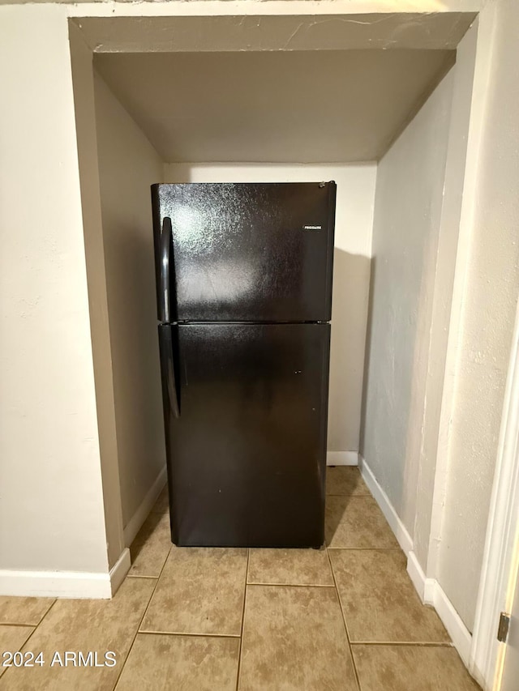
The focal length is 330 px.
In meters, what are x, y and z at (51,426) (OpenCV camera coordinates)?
(-0.75, 0.29, 1.17)

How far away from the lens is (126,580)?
4.40 ft

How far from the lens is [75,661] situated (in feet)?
3.41

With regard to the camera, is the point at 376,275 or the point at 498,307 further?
the point at 376,275

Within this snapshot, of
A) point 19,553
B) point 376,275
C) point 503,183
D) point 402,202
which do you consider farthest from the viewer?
point 376,275

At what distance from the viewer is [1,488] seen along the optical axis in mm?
1203

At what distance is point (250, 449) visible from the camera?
1.41 meters

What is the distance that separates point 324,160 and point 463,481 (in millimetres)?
1807

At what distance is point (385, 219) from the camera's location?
1790 millimetres

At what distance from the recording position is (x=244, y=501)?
1.44m

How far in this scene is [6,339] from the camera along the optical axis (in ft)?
3.67

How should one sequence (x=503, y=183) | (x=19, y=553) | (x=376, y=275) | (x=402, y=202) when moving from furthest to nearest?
1. (x=376, y=275)
2. (x=402, y=202)
3. (x=19, y=553)
4. (x=503, y=183)

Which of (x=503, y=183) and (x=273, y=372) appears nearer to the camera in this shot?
(x=503, y=183)

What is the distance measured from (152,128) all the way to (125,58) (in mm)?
463

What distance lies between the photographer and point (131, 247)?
1.57 metres

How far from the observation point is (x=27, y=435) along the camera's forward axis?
1176 mm

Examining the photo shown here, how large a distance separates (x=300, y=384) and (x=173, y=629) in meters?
0.98

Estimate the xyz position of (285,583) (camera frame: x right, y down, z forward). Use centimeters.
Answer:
(11, 97, 132)

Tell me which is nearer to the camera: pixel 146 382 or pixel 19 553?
pixel 19 553

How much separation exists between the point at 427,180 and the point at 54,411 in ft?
5.55

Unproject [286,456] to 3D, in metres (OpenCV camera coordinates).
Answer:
(0.12, 0.48, 1.41)

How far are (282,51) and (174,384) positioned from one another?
1264mm

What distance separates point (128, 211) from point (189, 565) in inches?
63.7
